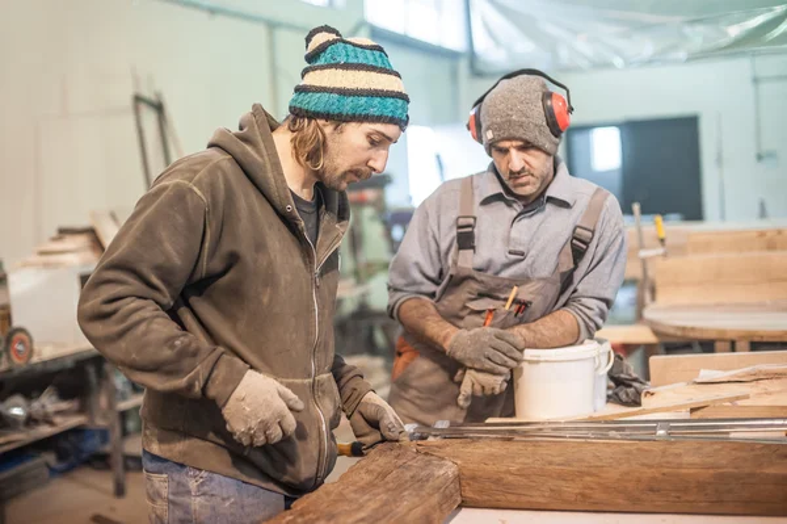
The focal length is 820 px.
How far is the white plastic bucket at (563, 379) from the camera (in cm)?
231.1
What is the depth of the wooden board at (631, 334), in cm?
394.1
